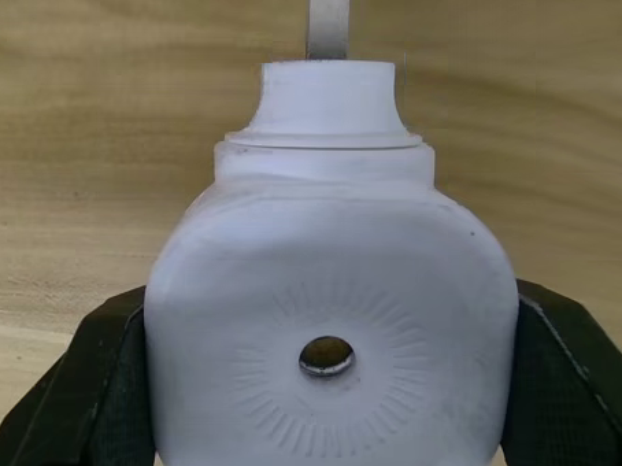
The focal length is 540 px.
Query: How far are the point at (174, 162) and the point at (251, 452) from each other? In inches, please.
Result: 3.0 inches
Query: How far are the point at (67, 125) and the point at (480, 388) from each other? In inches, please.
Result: 4.4 inches
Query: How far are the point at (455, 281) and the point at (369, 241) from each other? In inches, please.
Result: 0.5 inches
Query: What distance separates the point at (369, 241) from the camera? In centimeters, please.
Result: 7.5 centimeters
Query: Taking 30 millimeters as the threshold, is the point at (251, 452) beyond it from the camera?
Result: yes
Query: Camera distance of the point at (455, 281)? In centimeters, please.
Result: 7.7 centimeters
